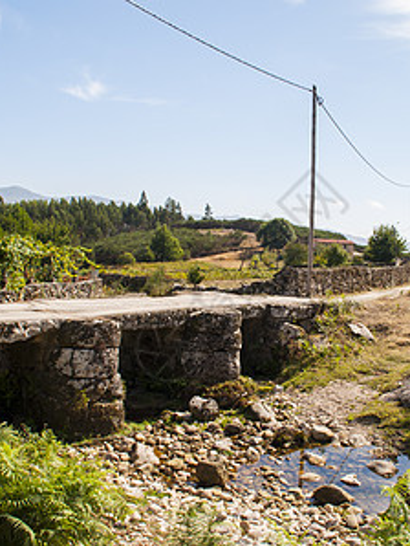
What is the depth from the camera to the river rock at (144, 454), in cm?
704.3
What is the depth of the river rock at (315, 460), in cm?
729.1
